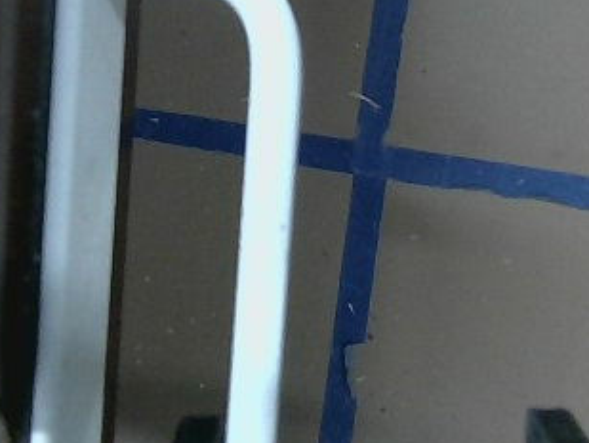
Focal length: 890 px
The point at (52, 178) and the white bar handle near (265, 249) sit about 3.2cm from each other.
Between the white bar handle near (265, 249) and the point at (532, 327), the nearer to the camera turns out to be the white bar handle near (265, 249).
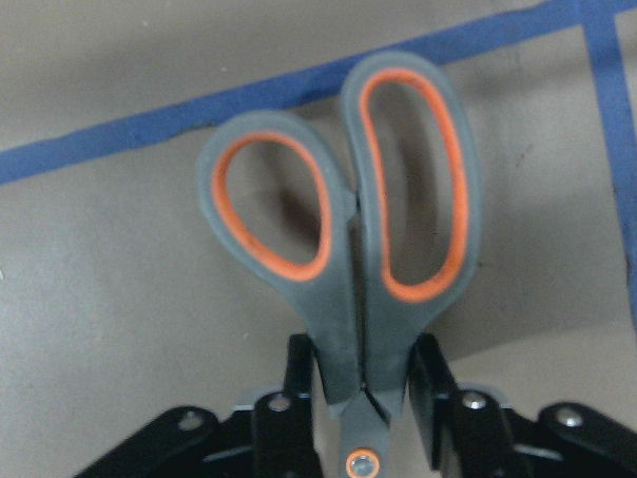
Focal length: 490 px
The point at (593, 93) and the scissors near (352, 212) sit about 8.9cm from each other.
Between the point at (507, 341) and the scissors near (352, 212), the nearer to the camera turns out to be the scissors near (352, 212).
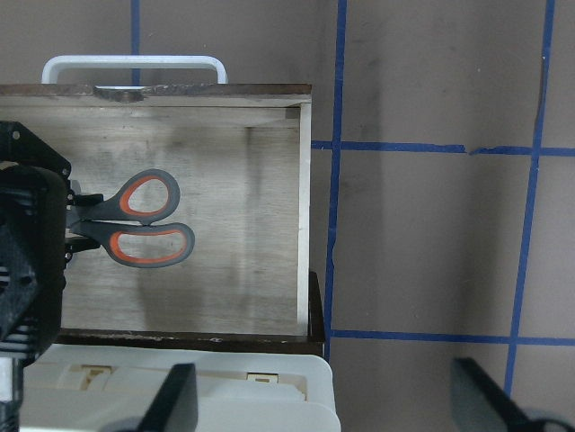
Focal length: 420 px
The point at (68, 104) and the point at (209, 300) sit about 21.3cm from each other.
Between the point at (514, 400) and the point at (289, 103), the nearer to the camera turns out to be the point at (289, 103).
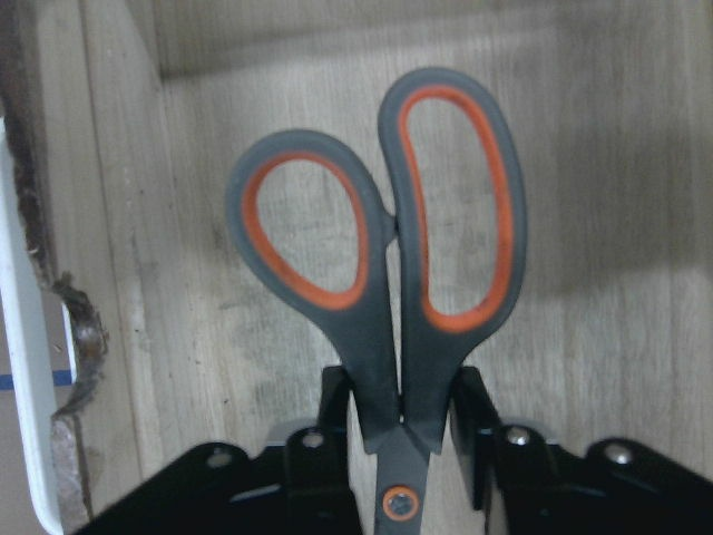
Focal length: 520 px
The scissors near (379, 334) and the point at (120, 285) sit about 10.3cm from each other.
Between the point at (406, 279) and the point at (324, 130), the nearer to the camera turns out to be the point at (406, 279).
